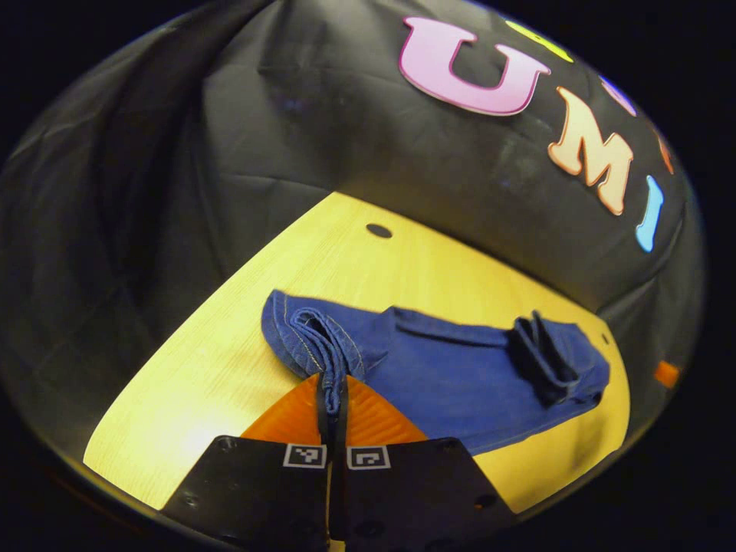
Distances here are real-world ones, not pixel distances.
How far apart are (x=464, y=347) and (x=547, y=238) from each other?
0.463m

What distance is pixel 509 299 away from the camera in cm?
43.3

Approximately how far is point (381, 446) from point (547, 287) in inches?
28.80

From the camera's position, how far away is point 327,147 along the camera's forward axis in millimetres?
472

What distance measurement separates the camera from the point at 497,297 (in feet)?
1.385

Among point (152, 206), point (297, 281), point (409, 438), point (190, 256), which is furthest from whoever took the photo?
point (190, 256)

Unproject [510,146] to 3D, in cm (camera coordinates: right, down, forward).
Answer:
(31.3, -30.8, 38.3)

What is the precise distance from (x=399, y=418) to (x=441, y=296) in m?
0.285

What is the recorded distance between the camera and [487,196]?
1.559 feet

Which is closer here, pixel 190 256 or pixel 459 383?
pixel 459 383

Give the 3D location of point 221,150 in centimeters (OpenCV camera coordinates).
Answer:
(-34.5, -35.6, 44.7)

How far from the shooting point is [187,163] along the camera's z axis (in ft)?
1.343

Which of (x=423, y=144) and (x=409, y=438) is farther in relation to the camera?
(x=423, y=144)

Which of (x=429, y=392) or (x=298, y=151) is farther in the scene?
(x=298, y=151)

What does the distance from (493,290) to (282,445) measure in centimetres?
46.6

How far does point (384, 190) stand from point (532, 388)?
0.508 m

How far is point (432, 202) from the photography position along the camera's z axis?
517 millimetres

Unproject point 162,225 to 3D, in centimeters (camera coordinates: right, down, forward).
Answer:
(-47.6, -14.2, 41.3)

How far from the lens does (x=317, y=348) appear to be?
0.550 ft

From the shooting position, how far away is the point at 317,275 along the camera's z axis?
0.987ft

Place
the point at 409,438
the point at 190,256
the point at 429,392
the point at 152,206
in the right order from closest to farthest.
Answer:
1. the point at 409,438
2. the point at 429,392
3. the point at 152,206
4. the point at 190,256

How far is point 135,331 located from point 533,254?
1036mm

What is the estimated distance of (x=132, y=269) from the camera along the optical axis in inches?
14.05
